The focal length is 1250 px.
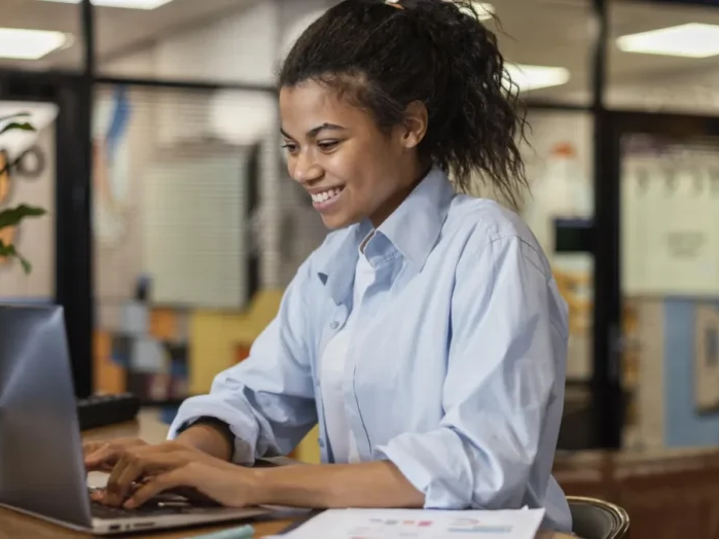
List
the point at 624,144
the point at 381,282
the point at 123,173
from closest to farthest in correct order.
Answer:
1. the point at 381,282
2. the point at 123,173
3. the point at 624,144

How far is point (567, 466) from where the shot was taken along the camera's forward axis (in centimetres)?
242

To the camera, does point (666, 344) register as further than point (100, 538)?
Yes

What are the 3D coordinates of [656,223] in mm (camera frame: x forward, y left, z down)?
(6042, -1423, -219)

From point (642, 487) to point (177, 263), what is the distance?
9.88ft

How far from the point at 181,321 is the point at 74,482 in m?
3.95

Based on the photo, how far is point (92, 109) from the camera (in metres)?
4.87

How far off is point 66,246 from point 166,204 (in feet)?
1.42

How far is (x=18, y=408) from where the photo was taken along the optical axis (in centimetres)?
123

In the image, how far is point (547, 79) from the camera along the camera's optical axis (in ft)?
18.8

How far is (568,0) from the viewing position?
18.8 ft

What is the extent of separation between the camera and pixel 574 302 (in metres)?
5.93

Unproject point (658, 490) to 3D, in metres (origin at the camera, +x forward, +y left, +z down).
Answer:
(2.39, -0.57, 0.42)

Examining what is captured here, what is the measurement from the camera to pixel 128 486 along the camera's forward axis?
1279 mm

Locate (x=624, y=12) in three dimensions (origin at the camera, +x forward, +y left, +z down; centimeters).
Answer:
(589, -124, -120)

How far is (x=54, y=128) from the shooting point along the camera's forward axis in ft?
15.9

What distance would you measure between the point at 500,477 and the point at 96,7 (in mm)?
3934

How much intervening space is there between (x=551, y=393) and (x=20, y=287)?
147 inches

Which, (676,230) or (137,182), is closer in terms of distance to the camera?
(137,182)

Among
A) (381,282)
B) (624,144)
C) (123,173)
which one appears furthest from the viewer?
(624,144)

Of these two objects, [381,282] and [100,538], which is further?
[381,282]

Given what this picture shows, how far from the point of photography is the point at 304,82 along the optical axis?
1571 mm

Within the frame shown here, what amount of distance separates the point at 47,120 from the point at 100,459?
3653 mm
